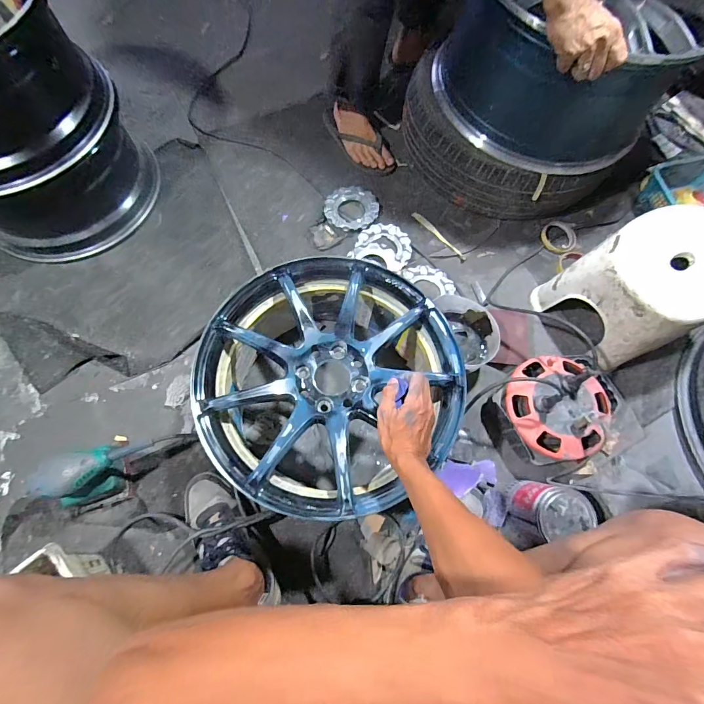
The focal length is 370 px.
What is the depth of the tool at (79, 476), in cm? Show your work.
Edge pixels: (28, 490), (123, 470)
Actual size parallel to the image plane ≈ 17.0 cm
Size in the image = sqrt((123 - 28)^2 + (490 - 470)^2) = 97 px
Distance from the camera = focal length * actual size / size in the image = 370 * 17.0 / 97 = 64.8 cm
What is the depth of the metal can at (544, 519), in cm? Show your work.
Edge pixels: (506, 515), (600, 515)
Actual size parallel to the image plane ≈ 17.2 cm
Size in the image = 600 - 506 = 94 px
Distance from the camera = focal length * actual size / size in the image = 370 * 17.2 / 94 = 67.7 cm
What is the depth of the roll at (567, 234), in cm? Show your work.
Edge pixels: (539, 238), (576, 238)
Actual size parallel to the image plane ≈ 9.5 cm
Size in the image = 576 - 539 = 37 px
Distance from the camera = focal length * actual size / size in the image = 370 * 9.5 / 37 = 95.0 cm
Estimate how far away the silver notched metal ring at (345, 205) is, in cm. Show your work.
Edge pixels: (322, 209), (380, 209)
Actual size parallel to the image plane ≈ 14.7 cm
Size in the image = 380 - 322 = 58 px
Distance from the camera = focal length * actual size / size in the image = 370 * 14.7 / 58 = 93.8 cm
